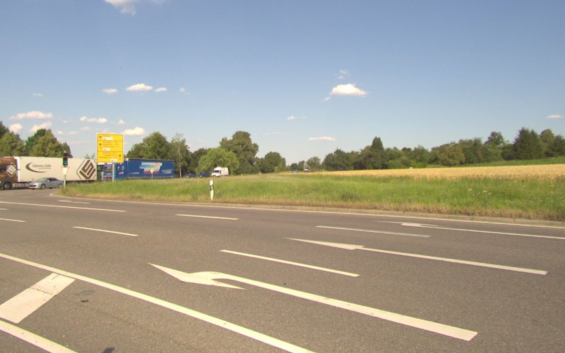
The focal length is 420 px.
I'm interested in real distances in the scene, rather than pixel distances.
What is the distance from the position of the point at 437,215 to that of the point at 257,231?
5.55 metres

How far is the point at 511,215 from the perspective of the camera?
11.4m

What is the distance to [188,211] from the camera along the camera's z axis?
16846 millimetres

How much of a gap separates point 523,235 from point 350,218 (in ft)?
16.3

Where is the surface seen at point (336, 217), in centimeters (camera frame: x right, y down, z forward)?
(169, 125, 1348)

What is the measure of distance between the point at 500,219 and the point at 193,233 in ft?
26.2

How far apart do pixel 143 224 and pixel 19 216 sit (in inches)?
264

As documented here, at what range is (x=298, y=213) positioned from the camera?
15222mm

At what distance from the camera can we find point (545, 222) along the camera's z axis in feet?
35.4

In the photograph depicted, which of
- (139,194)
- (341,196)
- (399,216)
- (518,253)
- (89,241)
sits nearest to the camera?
(518,253)

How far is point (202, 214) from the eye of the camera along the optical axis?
15.2 metres

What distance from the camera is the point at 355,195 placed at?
16068 mm

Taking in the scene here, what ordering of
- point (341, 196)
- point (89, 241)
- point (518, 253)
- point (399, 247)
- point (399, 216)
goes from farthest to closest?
point (341, 196) > point (399, 216) > point (89, 241) > point (399, 247) > point (518, 253)

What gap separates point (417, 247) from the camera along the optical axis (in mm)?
8040

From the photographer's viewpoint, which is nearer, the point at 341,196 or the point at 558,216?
the point at 558,216

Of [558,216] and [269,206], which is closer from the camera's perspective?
[558,216]

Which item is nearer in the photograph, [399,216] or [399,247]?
[399,247]

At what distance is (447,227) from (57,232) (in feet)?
32.6

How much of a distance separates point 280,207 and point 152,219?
5.07m

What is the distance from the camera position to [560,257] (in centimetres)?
693

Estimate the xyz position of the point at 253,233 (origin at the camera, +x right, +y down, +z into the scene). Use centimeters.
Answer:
(-71, 135, 1005)

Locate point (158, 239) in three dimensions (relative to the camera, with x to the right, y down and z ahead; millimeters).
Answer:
(-2848, 1400, 9388)

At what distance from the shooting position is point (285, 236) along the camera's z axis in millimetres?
9618
